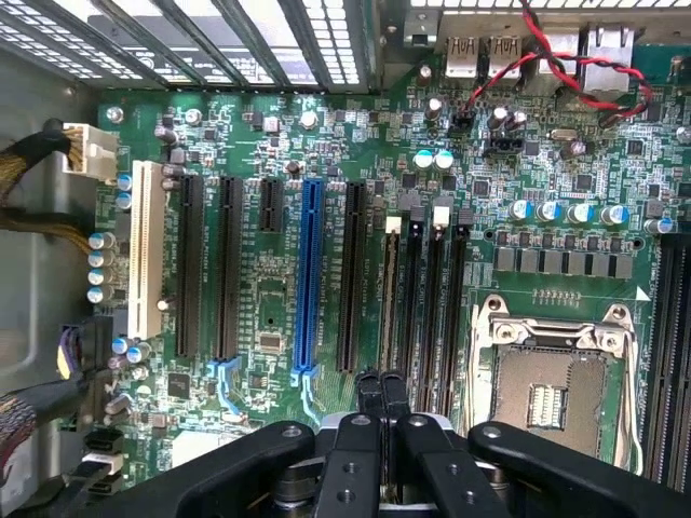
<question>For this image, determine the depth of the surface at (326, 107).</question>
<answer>8 in</answer>
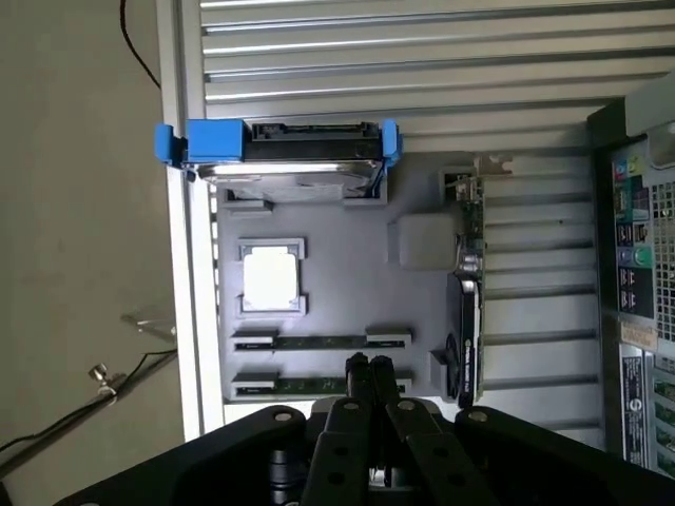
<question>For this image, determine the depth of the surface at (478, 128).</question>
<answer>14 in</answer>
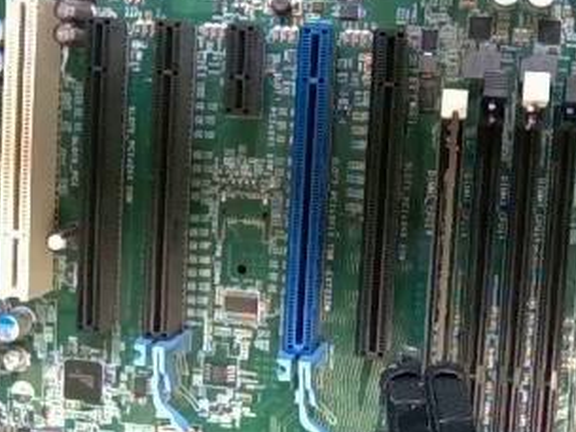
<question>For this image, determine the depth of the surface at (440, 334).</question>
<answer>8 in</answer>
